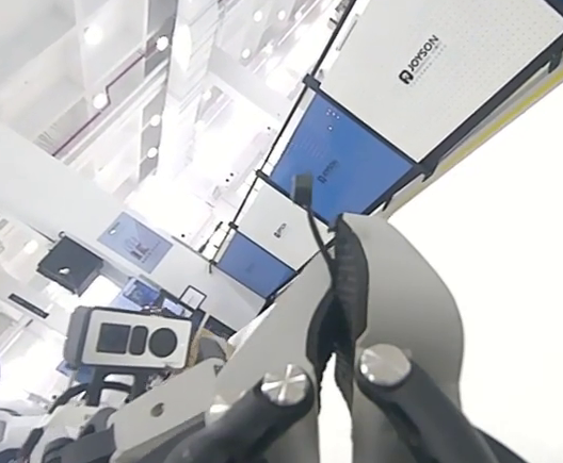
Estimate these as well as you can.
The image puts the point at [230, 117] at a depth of 8.3 m.
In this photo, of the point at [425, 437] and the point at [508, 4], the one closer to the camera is the point at [425, 437].
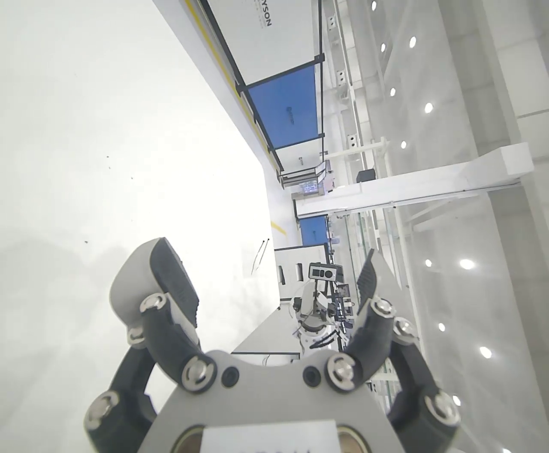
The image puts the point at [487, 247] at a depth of 2.9 m.
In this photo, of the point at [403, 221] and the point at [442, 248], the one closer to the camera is the point at [442, 248].
